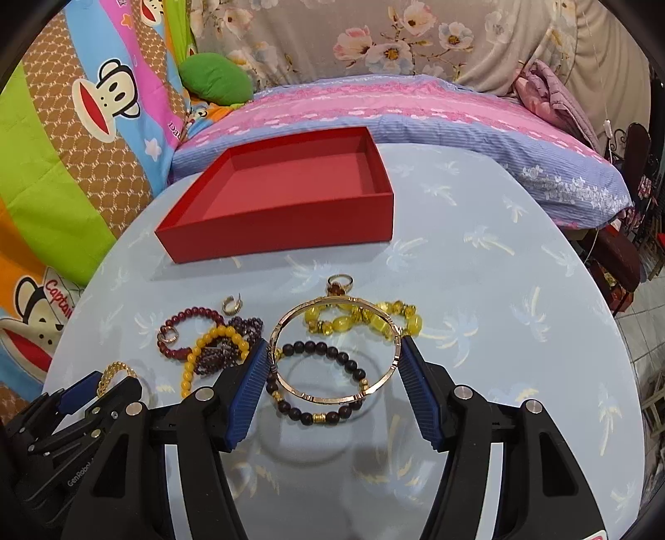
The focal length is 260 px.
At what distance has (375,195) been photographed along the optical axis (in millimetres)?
198

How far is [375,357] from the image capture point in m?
0.166

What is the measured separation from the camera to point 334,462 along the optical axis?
0.401 feet

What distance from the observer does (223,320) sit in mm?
200

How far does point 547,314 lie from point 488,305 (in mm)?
60

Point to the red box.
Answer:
(287, 199)

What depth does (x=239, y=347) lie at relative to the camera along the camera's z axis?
0.553 feet

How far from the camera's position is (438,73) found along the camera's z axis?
33.43 inches

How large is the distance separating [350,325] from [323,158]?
31.3 centimetres

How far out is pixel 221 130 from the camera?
54.6 centimetres

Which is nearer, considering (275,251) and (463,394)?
(463,394)

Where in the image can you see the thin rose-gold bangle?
[334,351]

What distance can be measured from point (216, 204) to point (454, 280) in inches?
12.68

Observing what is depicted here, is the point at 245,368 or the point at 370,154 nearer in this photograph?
the point at 245,368

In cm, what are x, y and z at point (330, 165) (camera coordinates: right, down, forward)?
(-0.6, -17.7, 37.1)

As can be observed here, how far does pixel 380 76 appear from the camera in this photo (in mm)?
881

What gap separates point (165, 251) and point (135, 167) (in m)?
0.274

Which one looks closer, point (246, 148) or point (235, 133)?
point (246, 148)

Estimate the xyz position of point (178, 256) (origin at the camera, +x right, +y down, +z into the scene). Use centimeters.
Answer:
(-17.5, -2.7, 25.2)
